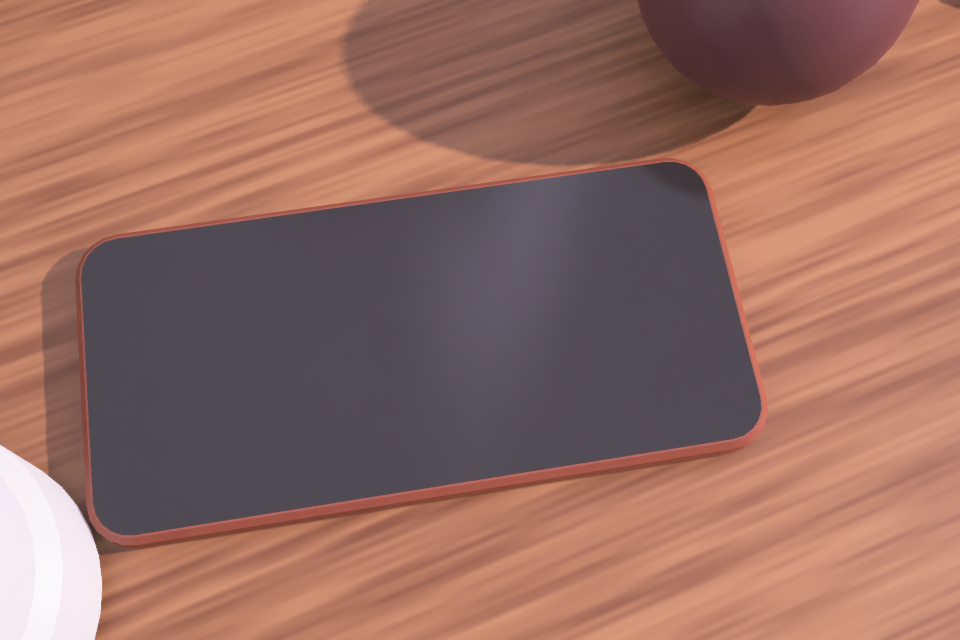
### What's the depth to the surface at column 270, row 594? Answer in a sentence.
The camera is separated from the surface at column 270, row 594 by 0.256 meters.

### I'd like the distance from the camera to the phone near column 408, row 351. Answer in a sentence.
The depth at the phone near column 408, row 351 is 0.268 meters.

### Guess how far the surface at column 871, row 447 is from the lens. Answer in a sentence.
The range from the camera to the surface at column 871, row 447 is 0.271 meters.

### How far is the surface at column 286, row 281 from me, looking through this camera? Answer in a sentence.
From where the picture was taken, the surface at column 286, row 281 is about 0.273 meters away.

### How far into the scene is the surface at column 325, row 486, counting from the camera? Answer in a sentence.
The depth at the surface at column 325, row 486 is 0.256 meters.

